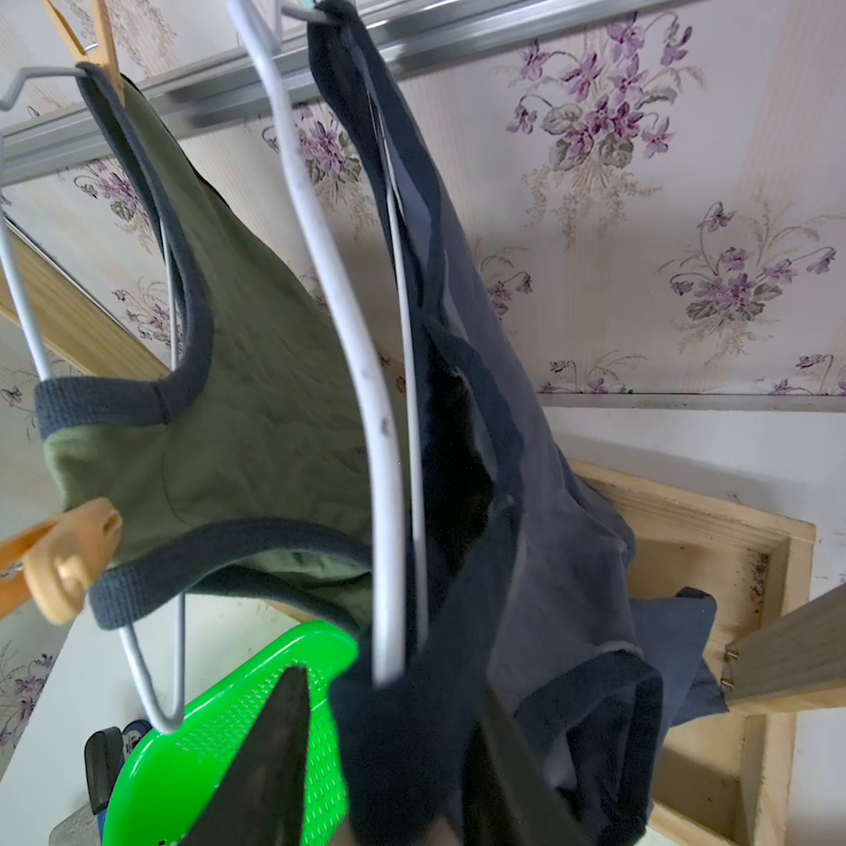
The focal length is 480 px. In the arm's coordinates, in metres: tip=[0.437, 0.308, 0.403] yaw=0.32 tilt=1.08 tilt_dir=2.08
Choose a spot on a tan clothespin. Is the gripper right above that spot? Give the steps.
Tan clothespin: pixel (101, 57)
Going straight down, the gripper lands at: (380, 691)
Error right in the image ≈ -0.169 m
Error up in the image ≈ 0.317 m
Image right, in the arm's axes = (cos(yaw), sin(yaw)) = (cos(0.32), sin(0.32)) = (0.949, 0.315)
Image up, in the arm's axes = (-sin(yaw), cos(yaw)) = (-0.315, 0.949)
Move = error right × image right + error up × image up = -0.169 × (0.949, 0.315) + 0.317 × (-0.315, 0.949) = (-0.260, 0.248) m
Goal = tip + move = (0.437, 0.308) + (-0.260, 0.248) = (0.177, 0.556) m
Distance to move = √((-0.260)² + 0.248²) = 0.359 m
Lined up (within 0.02 m)? 0.359 ≥ 0.02, so no
